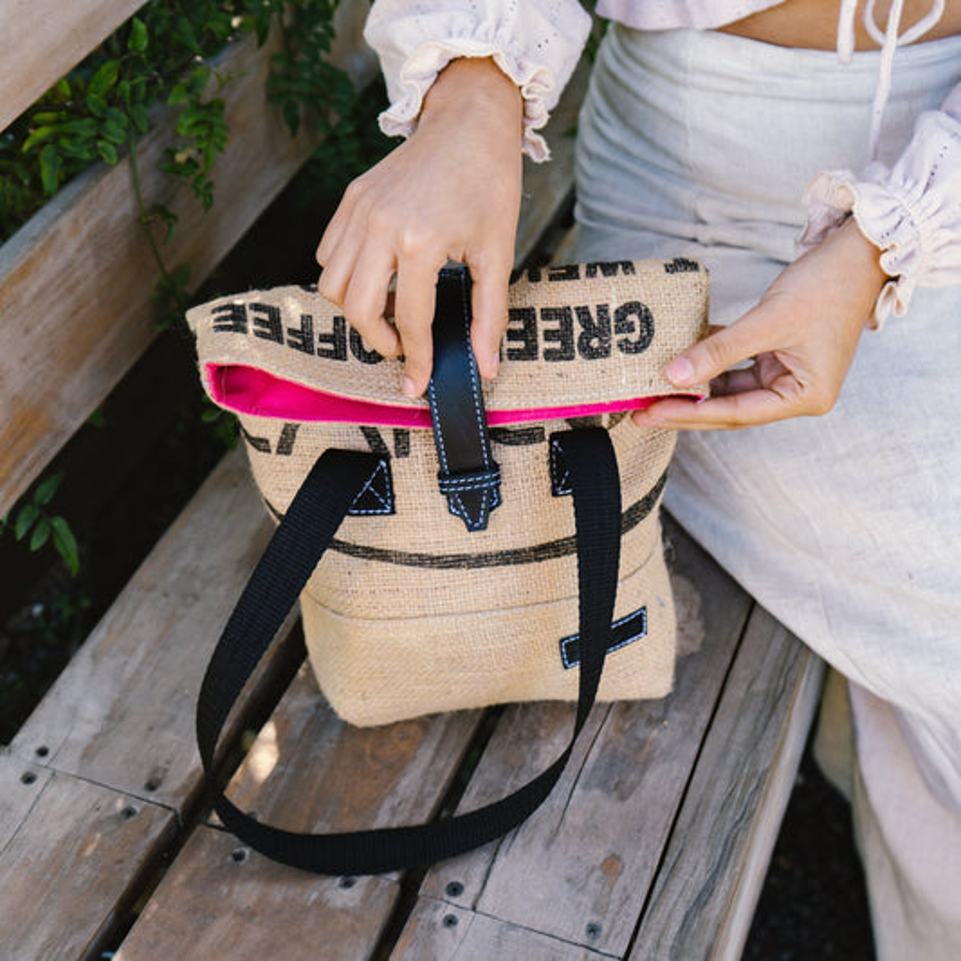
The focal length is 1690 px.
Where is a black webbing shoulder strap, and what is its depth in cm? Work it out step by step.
Position in the image: (283, 594)
Edge pixels: (226, 824), (612, 449)
Apparent size = sqrt((612 - 226)^2 + (824 - 449)^2) = 538 px
Real size: about 27.1 cm
Distance from the camera = focal length * real size / apparent size = 1690 * 27.1 / 538 = 85.1 cm
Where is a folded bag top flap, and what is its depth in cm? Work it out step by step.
Position in the image: (534, 381)
Edge pixels: (202, 366), (704, 330)
Apparent size = sqrt((704 - 202)^2 + (366 - 330)^2) = 503 px
Real size: about 25.1 cm
Distance from the camera = focal length * real size / apparent size = 1690 * 25.1 / 503 = 84.3 cm
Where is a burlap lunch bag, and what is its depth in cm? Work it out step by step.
Position in the image: (453, 507)
Edge pixels: (269, 853), (594, 264)
Apparent size = sqrt((594 - 269)^2 + (853 - 264)^2) = 673 px
Real size: about 34.4 cm
Distance from the camera = focal length * real size / apparent size = 1690 * 34.4 / 673 = 86.4 cm
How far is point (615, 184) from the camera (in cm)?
106.3
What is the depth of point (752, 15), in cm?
95.2
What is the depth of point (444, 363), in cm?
81.7
